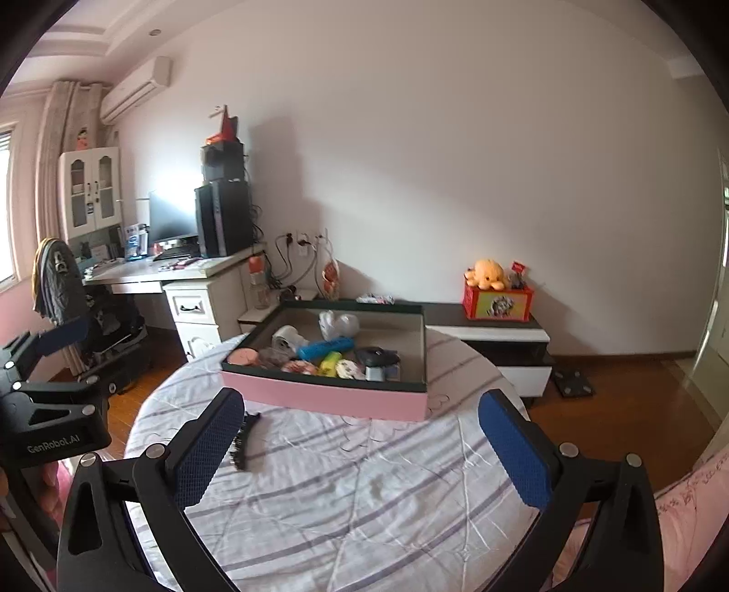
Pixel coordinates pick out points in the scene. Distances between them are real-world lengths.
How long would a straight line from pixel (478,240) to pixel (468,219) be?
12.2 centimetres
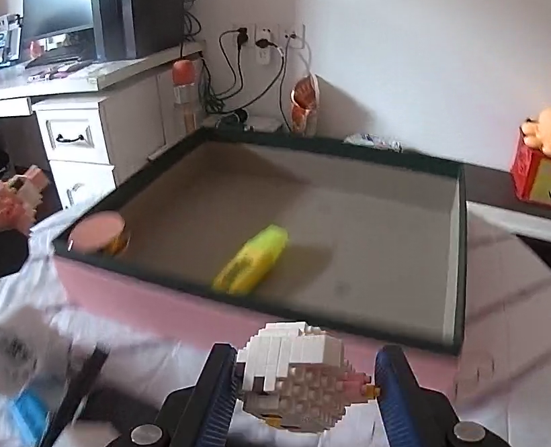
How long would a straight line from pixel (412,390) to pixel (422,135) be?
131.0 centimetres
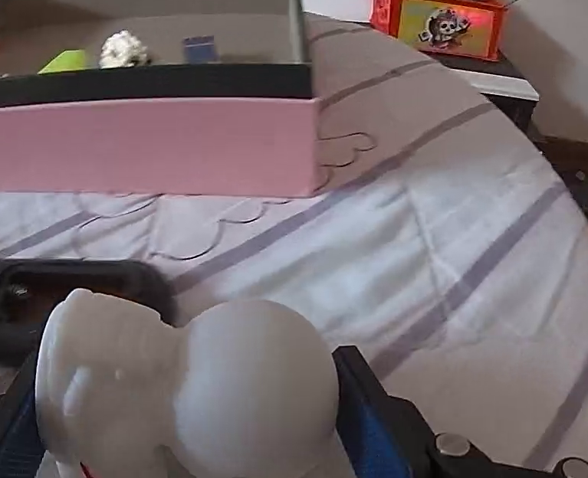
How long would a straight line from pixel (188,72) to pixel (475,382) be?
14.5 centimetres
